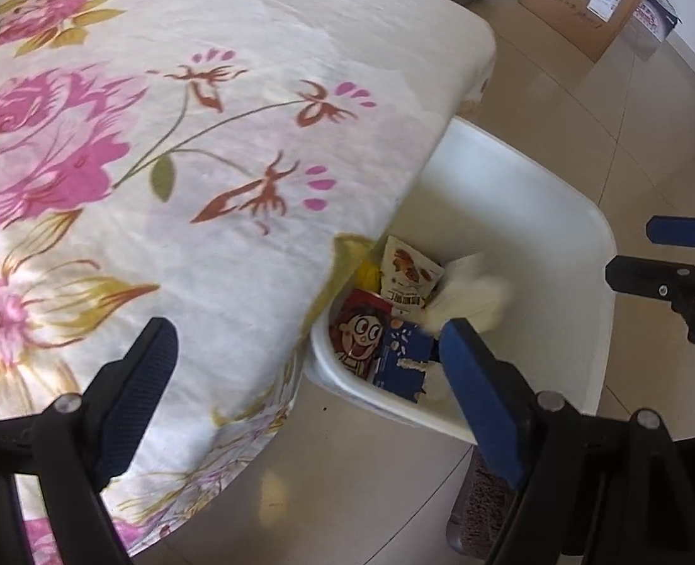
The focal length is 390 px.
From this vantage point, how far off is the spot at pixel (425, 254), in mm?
457 millimetres
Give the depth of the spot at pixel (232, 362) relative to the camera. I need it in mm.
143 millimetres
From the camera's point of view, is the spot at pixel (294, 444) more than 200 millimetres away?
Yes
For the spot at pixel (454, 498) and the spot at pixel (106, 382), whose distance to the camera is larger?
The spot at pixel (454, 498)
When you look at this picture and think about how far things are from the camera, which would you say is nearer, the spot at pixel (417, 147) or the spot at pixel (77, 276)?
The spot at pixel (77, 276)
